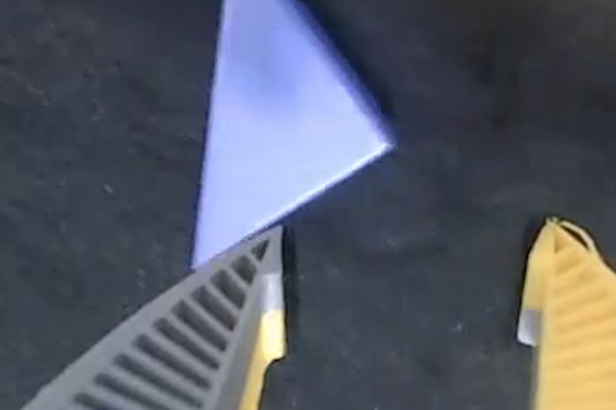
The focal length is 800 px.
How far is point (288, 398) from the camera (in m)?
0.180
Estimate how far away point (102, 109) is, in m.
0.155
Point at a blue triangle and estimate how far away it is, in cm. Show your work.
Location: (295, 123)
Edge pixels: (211, 96), (381, 116)
Size in the image = sqrt((381 - 211)^2 + (116 - 96)^2) = 171 px
Actual size ≈ 3.1 cm
Depth = focal length * actual size / size in the image = 800 * 3.1 / 171 = 14.5 cm
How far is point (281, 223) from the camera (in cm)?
16.2
